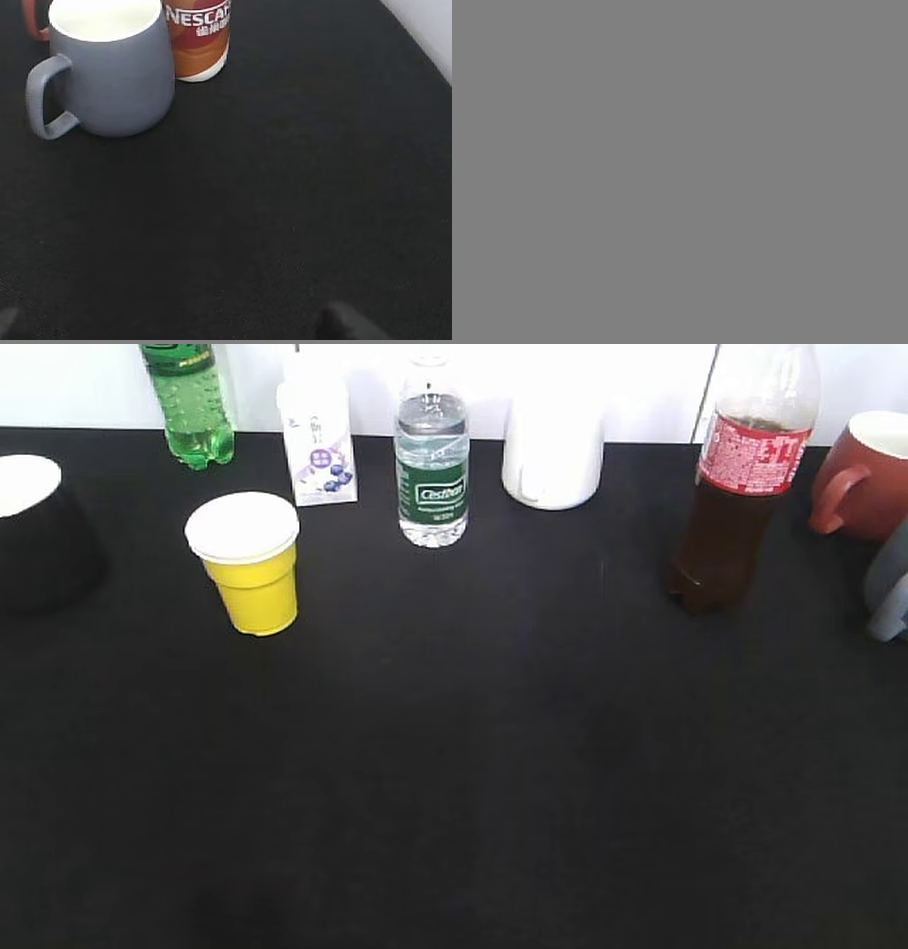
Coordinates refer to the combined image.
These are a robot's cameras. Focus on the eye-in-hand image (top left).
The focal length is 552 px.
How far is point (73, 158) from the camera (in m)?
0.350
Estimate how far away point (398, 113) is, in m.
0.357
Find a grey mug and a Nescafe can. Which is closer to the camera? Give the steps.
Grey mug: pixel (108, 62), depth ≈ 32.0 cm
Nescafe can: pixel (198, 30), depth ≈ 36.4 cm
Compare the depths: 32.0 < 36.4
Closer: grey mug
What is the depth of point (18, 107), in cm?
37.9
